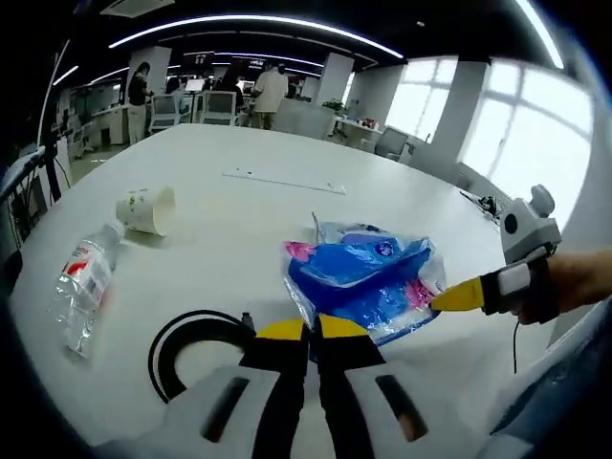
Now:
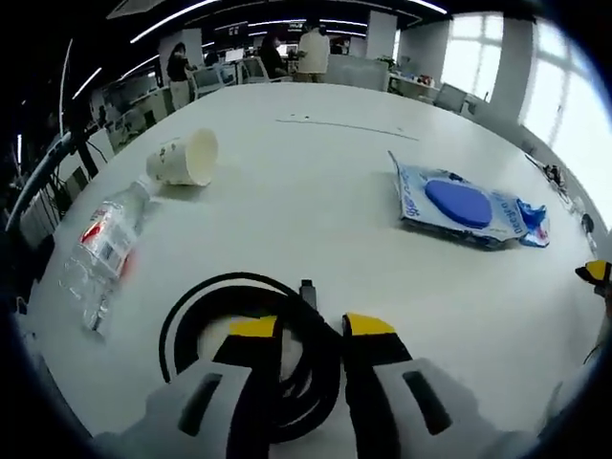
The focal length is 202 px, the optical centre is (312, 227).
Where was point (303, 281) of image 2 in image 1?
[243, 313]
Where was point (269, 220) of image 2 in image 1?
[218, 269]
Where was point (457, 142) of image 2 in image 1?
[386, 190]
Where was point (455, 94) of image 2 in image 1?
[397, 137]
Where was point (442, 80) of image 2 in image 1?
[386, 123]
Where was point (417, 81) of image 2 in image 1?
[361, 125]
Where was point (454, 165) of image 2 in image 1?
[377, 215]
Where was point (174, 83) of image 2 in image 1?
[132, 106]
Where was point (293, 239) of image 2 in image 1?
[236, 285]
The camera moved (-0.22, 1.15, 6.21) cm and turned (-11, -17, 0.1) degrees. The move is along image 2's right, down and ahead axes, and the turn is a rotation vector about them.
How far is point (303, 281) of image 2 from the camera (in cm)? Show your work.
Same point in image 1: (243, 313)
Lens distortion: too large to triangulate
Depth by eye ~ 13.9 cm
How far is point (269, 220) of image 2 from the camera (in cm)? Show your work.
Same point in image 1: (218, 269)
Lens distortion: too large to triangulate
Depth by eye ~ 18.1 cm
